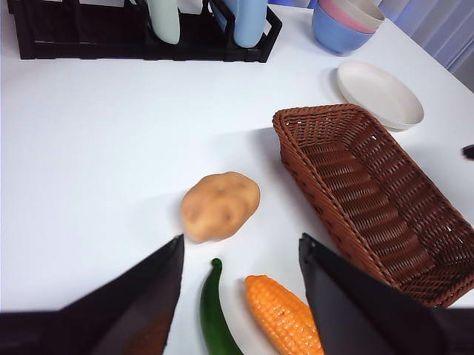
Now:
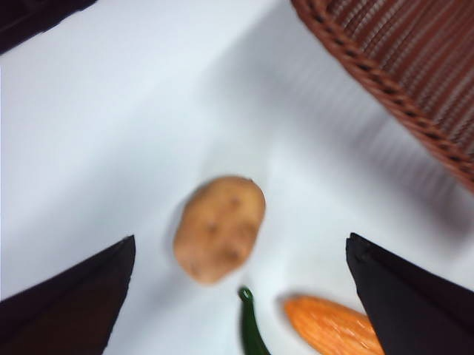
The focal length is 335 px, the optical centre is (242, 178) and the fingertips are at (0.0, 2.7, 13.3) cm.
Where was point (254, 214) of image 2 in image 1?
[251, 198]
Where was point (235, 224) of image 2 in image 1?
[237, 197]
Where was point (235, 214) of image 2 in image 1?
[238, 191]
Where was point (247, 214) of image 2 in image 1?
[247, 195]
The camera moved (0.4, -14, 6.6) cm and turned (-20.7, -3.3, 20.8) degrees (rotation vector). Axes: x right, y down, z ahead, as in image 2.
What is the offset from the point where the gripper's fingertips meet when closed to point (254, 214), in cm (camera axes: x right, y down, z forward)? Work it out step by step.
In image 1: (251, 198)
Lens distortion: small
Without the rotation = (251, 198) rotated by (20.7, 3.3, -20.8) degrees = (255, 68)
Parallax in y = 68 − 214 = -146 px
Pixels from centre = 68 − 178 = -110 px
Depth = (focal length × move down − pixels from centre × move ahead) ÷ parallax = (335 × (-14) − (-110) × 6.6) ÷ (-146) = (-4690 − (-726)) ÷ (-146) = -3964 ÷ (-146) = 27.2 cm
Right of the camera = (x − centre x) × depth ÷ focal length = (254 − 242) × 27.2 ÷ 335 = 1.0 cm
Down from the camera = (y − centre y) × depth ÷ focal length = (214 − 178) × 27.2 ÷ 335 = 2.9 cm
Offset = (right, down, depth) − fingertips = (1.0, 2.9, 27.2) − (0.0, 2.7, 13.3) = (1.0, 0.2, 13.9) cm
Between the fingers? no
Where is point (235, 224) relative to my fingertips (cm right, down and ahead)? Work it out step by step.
In image 1: (237, 197)
Lens distortion: small
Without the rotation = (237, 197) rotated by (20.7, 3.3, -20.8) degrees = (241, 72)
Parallax in y = 72 − 224 = -152 px
Pixels from centre = 72 − 178 = -106 px
Depth = (focal length × move down − pixels from centre × move ahead) ÷ parallax = (335 × (-14) − (-106) × 6.6) ÷ (-152) = (-4690 − (-699.6)) ÷ (-152) = -3990.4 ÷ (-152) = 26.3 cm
Right of the camera = (x − centre x) × depth ÷ focal length = (235 − 242) × 26.3 ÷ 335 = -0.5 cm
Down from the camera = (y − centre y) × depth ÷ focal length = (224 − 178) × 26.3 ÷ 335 = 3.6 cm
Offset = (right, down, depth) − fingertips = (-0.5, 3.6, 26.3) − (0.0, 2.7, 13.3) = (-0.5, 0.9, 13.0) cm
Between the fingers? no
